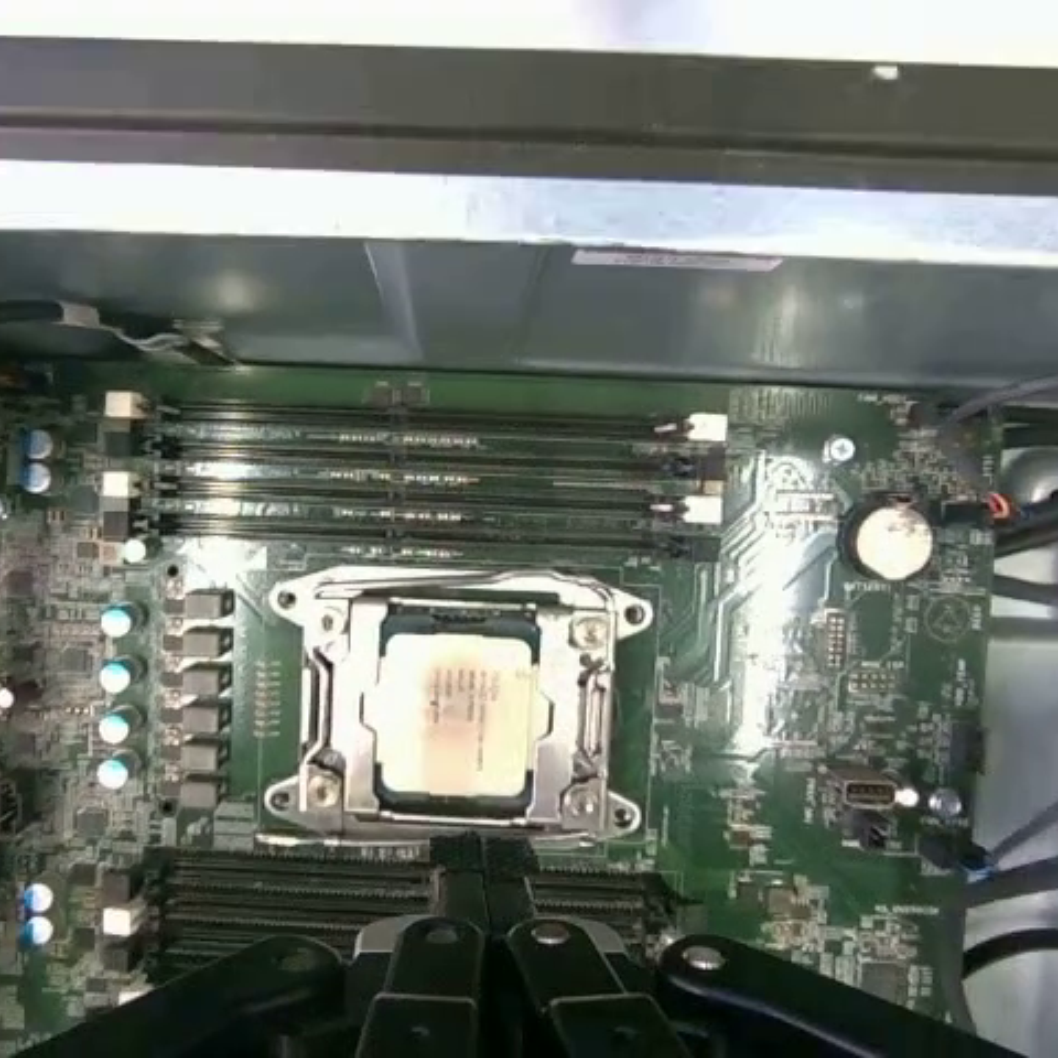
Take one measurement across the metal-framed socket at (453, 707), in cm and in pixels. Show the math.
True size: about 8.6 cm
Opposite edges: (301, 704), (616, 712)
Apparent size = sqrt((616 - 301)^2 + (712 - 704)^2) = 315 px
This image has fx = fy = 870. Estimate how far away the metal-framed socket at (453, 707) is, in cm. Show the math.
Depth = focal length * true size / apparent size = 870 * 8.6 / 315 = 23.8 cm
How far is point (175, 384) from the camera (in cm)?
23.9
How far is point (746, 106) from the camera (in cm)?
8.6
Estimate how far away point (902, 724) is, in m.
0.240
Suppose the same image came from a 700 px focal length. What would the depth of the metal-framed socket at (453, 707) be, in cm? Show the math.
Depth = focal length * true size / apparent size = 700 * 8.6 / 315 = 19.1 cm
